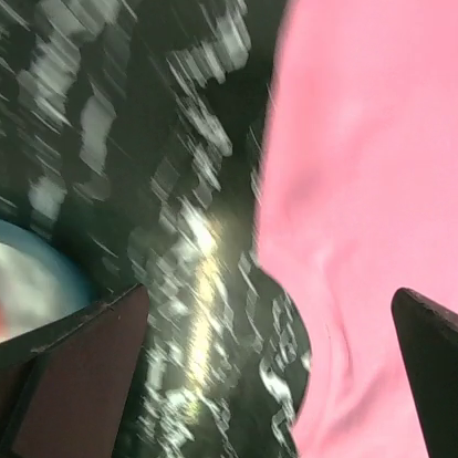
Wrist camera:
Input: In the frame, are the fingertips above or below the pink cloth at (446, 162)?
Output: below
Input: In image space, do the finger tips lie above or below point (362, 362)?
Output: above
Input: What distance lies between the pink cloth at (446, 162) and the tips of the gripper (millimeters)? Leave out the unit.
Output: 231
